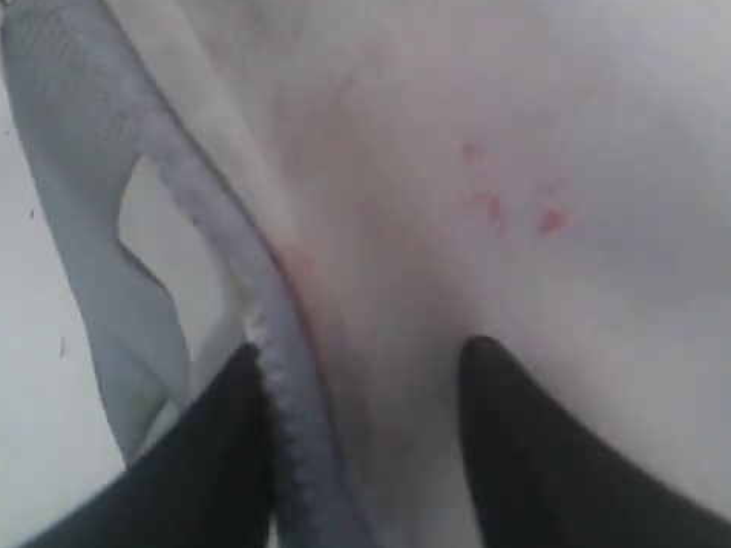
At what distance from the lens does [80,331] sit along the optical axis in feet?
1.03

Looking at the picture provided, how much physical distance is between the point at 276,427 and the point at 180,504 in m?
0.03

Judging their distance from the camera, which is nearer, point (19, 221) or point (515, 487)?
point (515, 487)

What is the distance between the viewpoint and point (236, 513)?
9.3cm

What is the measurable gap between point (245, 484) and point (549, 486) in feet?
0.13

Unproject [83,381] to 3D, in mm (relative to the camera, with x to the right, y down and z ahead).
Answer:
(-115, 44, 311)

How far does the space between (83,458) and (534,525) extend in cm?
25.8

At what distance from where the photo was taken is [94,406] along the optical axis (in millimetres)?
308

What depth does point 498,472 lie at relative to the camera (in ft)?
0.33

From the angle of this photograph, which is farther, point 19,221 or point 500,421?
point 19,221

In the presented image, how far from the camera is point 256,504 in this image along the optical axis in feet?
0.34

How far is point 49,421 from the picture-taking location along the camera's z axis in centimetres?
30.8

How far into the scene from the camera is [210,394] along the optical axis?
101 mm

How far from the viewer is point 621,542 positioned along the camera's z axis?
0.223 feet

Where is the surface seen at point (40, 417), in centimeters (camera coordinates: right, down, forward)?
(-13.1, 5.7, 30.9)

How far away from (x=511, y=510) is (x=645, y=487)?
0.02 meters

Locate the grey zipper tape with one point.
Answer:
(298, 406)
